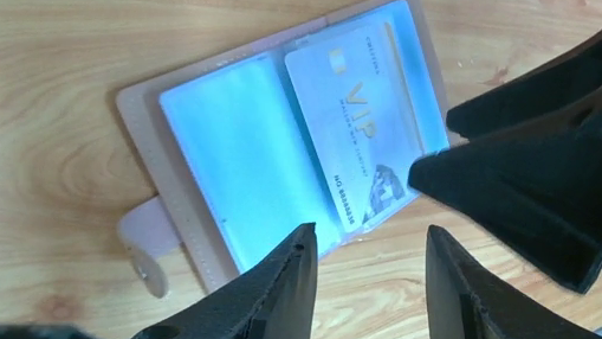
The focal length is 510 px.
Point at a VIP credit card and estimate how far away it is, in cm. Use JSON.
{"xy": [345, 69], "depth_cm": 23.9}
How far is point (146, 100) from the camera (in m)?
0.20
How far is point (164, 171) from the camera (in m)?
0.20
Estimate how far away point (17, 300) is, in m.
0.17
